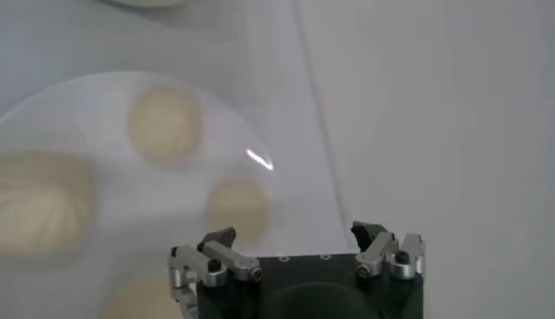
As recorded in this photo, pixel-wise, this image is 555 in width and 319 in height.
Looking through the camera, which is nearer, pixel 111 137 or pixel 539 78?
pixel 111 137

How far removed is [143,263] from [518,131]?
466 millimetres

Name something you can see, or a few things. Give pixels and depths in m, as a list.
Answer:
- baozi [237,204]: 0.381 m

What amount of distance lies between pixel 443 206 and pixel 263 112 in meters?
0.317

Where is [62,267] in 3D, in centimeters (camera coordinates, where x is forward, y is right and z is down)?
(23.7, -18.2, 8.6)

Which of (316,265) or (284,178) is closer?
(316,265)

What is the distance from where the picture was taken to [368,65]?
1.641 feet

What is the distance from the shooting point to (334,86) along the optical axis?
0.553m

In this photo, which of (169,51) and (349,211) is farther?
(349,211)

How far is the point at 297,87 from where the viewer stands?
564 millimetres

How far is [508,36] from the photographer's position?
359mm

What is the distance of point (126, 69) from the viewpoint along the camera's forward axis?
0.330 m

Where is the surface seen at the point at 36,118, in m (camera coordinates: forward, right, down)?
(0.243, -0.209, -0.040)

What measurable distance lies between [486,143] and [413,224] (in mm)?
163

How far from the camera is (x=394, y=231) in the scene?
19.16 inches

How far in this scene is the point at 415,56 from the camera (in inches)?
17.38

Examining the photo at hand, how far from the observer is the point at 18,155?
0.229m

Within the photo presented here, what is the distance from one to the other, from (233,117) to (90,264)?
24.1 centimetres
